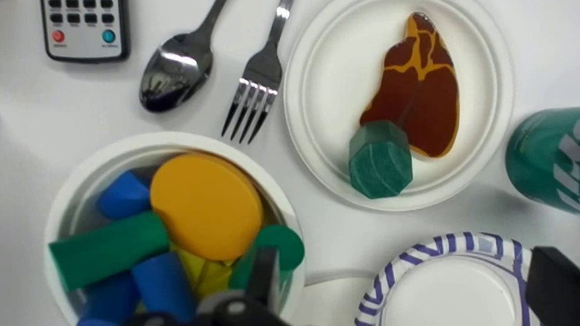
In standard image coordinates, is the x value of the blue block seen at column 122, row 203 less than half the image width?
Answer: Yes.
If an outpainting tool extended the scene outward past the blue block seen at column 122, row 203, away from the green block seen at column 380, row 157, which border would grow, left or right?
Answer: Left.
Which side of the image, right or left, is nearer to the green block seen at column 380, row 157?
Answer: Right.
